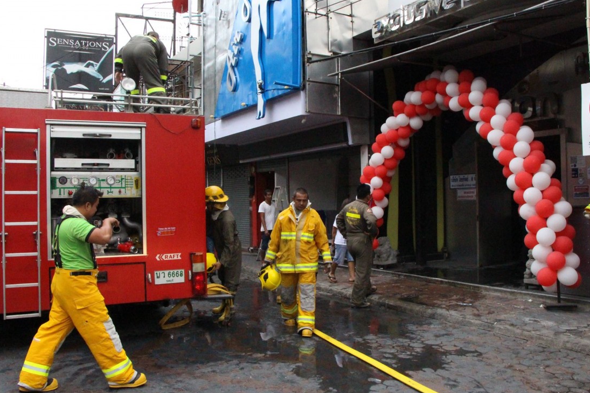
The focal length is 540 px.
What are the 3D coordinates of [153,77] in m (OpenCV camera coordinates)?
(-2.05, -1.73, 7.84)

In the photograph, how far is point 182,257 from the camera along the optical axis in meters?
6.22

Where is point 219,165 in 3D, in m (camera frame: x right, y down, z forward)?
(-2.56, -1.06, 18.17)

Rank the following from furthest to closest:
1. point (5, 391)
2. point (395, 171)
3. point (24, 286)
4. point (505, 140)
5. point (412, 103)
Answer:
point (395, 171) → point (412, 103) → point (505, 140) → point (24, 286) → point (5, 391)

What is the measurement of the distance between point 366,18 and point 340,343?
6722mm

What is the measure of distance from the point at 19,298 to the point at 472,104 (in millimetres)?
6579

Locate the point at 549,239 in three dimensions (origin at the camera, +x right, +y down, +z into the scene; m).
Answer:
(3.16, 0.53, 6.60)

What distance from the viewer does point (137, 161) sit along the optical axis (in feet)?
20.8

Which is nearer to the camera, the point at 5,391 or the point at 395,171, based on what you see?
the point at 5,391

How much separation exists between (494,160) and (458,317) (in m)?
5.21

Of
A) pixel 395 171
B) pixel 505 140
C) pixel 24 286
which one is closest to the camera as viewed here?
pixel 24 286

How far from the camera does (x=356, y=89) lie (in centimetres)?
1045

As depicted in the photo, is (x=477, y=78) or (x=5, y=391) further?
(x=477, y=78)

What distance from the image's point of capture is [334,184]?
1271cm

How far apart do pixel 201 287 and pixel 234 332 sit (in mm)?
770

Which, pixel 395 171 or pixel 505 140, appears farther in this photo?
pixel 395 171

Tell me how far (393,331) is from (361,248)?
143cm

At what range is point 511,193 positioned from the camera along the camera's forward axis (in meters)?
11.1

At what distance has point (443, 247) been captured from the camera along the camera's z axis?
11807mm

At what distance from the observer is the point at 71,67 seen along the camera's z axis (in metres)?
18.1

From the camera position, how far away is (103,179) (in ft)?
20.3

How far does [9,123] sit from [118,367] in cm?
285

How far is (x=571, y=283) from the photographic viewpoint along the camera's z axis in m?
6.61
